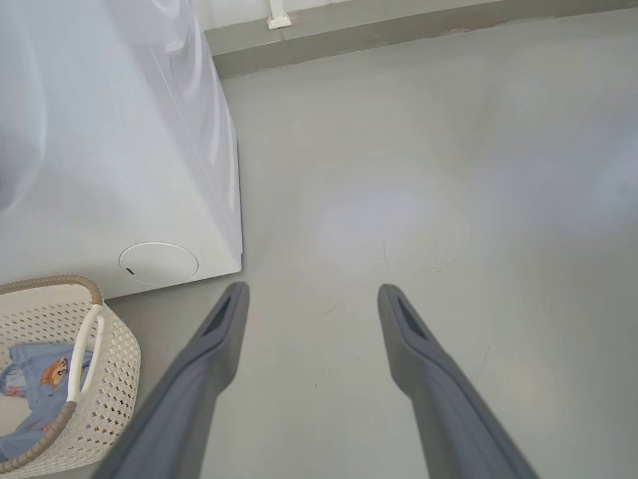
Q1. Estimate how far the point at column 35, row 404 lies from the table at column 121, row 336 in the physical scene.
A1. I don't see any table in this image.

Q2. Compute the depth of the point at column 347, row 90 in camera coordinates.
A2. I'd estimate 83.4 cm.

Q3. Do you have the basket in sight?
A3. Yes

Q4. Point to the white washing machine.
A4. column 110, row 146

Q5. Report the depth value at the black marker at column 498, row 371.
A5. I can't answer that: there isn't a black marker in the photo.

Q6. Please verify whether the lens is less than 20 cm from the point at column 493, row 364.
A6. No

